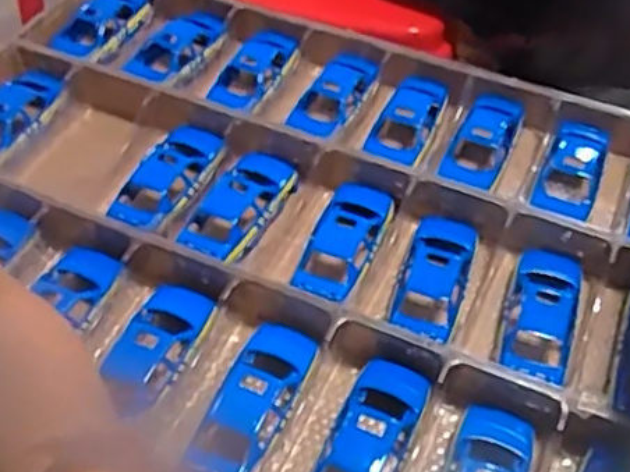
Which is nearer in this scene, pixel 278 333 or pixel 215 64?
pixel 278 333

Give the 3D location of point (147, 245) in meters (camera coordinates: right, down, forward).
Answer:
(-0.123, 0.007, 0.602)

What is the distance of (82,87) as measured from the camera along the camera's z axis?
0.746 meters

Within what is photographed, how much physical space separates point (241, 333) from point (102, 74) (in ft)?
0.928

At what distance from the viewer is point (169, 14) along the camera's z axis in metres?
0.845

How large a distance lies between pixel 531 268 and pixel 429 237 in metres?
0.081

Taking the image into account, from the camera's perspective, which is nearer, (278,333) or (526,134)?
(278,333)

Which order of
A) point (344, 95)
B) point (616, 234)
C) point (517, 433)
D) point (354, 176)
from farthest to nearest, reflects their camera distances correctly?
point (344, 95) → point (354, 176) → point (616, 234) → point (517, 433)

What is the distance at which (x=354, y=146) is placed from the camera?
662 millimetres

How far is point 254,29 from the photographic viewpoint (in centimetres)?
80.4

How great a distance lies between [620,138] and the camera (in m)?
0.704

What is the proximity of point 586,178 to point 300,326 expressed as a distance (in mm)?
280

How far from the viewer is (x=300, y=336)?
57.7cm

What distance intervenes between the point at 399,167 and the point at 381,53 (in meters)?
0.162

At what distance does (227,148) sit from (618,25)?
21.25 inches

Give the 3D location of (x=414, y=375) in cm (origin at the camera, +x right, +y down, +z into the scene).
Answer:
(7.0, 9.8, 56.7)

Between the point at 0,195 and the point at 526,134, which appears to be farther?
the point at 526,134

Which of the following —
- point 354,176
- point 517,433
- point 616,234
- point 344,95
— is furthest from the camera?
point 344,95

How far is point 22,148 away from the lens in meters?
0.715

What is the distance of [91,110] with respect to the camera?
761 mm

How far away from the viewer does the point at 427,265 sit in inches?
23.44

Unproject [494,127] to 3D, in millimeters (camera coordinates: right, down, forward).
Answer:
(159, -96, 716)

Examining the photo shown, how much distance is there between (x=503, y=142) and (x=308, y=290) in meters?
0.248
